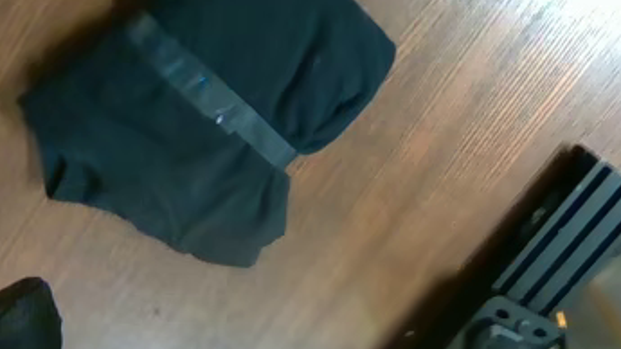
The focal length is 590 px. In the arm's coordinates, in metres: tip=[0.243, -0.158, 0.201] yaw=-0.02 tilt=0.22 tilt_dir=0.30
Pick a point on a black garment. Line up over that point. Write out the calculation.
Black garment: at (252, 8)
Going straight down, the gripper lands at: (255, 34)
Gap right in the picture ≈ 0.000 m
Gap up in the picture ≈ 0.012 m
Picture right, in the arm's axes = (cos(yaw), sin(yaw)) = (cos(-0.02), sin(-0.02)) = (1.000, -0.020)
Picture up, in the arm's axes = (-sin(yaw), cos(yaw)) = (0.020, 1.000)
Move = gap right · picture right + gap up · picture up = 0.000 · (1.000, -0.020) + 0.012 · (0.020, 1.000) = (0.000, 0.012) m
Goal = tip + move = (0.243, -0.158) + (0.000, 0.012) = (0.243, -0.146) m
Length of the move = √(0.000² + 0.012²) = 0.012 m
Already lined up (within 0.02 m)? 0.012 < 0.02, so yes
